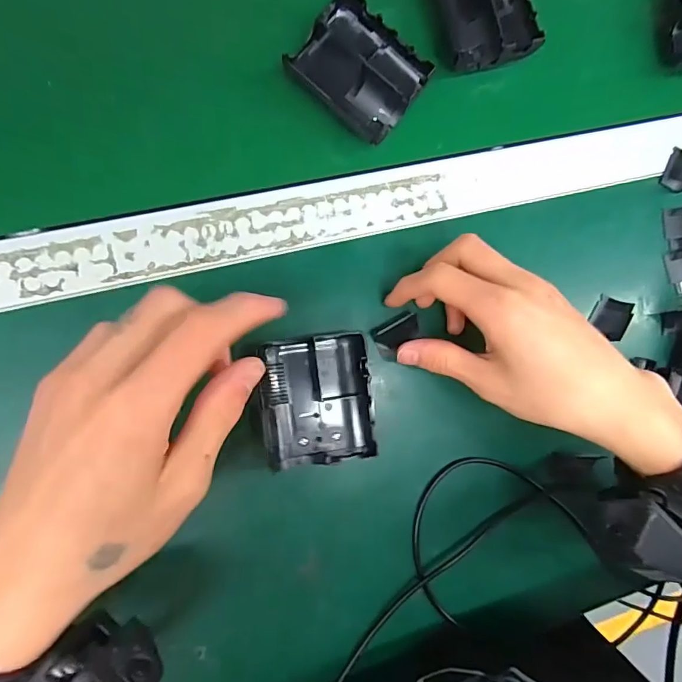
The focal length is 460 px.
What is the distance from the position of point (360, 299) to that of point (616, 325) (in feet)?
0.603

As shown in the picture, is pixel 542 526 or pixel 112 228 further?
pixel 542 526

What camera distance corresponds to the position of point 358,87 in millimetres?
307

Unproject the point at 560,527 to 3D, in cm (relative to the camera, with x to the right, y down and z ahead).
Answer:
(15.7, 13.3, 32.4)

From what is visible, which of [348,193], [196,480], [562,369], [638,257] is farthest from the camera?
[638,257]

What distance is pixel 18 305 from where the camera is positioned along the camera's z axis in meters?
0.271

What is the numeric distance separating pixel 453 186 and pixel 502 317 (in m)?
0.126

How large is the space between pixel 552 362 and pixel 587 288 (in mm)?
138

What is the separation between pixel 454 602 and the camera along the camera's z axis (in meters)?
0.311

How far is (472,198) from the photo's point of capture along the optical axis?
330 millimetres

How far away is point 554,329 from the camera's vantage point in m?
0.241

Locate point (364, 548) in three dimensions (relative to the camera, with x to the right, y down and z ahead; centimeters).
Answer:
(1.6, 14.2, 31.0)

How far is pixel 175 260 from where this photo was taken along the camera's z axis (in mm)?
288

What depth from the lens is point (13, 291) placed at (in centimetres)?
27.1

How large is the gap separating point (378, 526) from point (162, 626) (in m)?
0.146

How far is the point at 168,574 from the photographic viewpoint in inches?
10.84

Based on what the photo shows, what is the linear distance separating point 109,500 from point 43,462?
2.9 cm

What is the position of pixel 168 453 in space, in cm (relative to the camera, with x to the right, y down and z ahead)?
(-7.2, 4.7, 18.9)

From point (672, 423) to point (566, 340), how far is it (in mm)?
75

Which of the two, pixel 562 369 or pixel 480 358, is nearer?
pixel 562 369

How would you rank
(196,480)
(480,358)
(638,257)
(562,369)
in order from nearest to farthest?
(196,480), (562,369), (480,358), (638,257)

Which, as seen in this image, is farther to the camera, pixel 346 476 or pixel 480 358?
pixel 346 476

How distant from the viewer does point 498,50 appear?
0.317 meters
